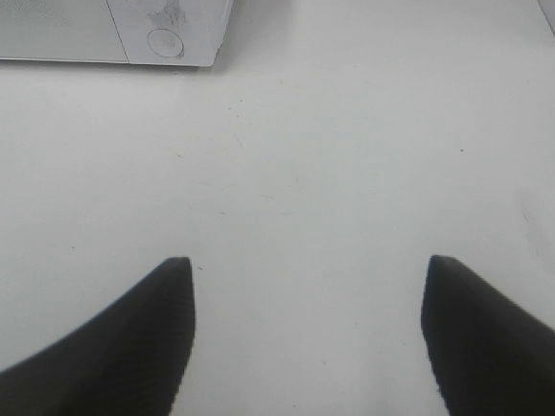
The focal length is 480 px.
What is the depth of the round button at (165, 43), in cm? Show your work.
True size: about 3.5 cm
Edges: (149, 43), (182, 43)
Apparent size = 182 - 149 = 33 px
Distance from the camera = focal length * true size / apparent size = 480 * 3.5 / 33 = 50.9 cm
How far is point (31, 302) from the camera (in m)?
0.368
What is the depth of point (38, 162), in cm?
45.7
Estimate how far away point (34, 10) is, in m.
0.480
